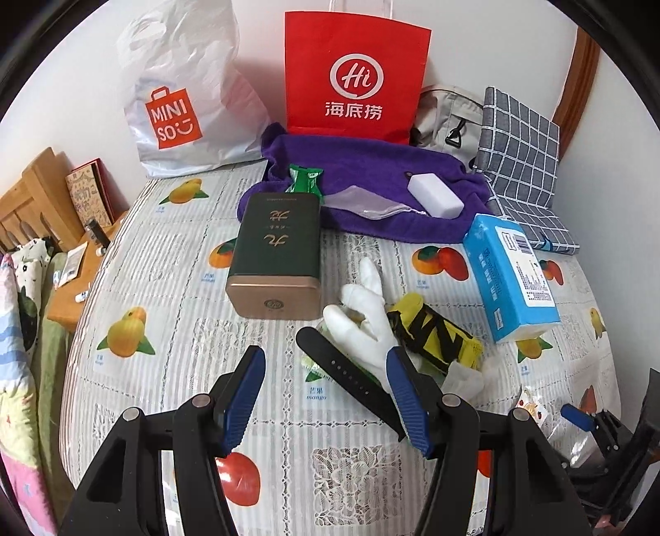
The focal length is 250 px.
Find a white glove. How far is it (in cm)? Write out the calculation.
Position in the image: (367, 343)
Edges: (332, 338), (388, 322)
Size in pixels = sqrt((388 - 332)^2 + (338 - 322)^2) = 58 px
True size: about 4.7 cm
Distance from the camera = focal length * true size / size in pixels = 250 * 4.7 / 58 = 20.3 cm
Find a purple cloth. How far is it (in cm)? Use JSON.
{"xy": [370, 164], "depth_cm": 40.2}
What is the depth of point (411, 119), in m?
0.363
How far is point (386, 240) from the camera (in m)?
0.313
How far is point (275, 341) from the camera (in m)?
0.235
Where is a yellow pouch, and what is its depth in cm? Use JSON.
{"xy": [425, 332], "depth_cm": 20.5}
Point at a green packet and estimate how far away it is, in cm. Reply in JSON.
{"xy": [305, 177], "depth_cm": 34.9}
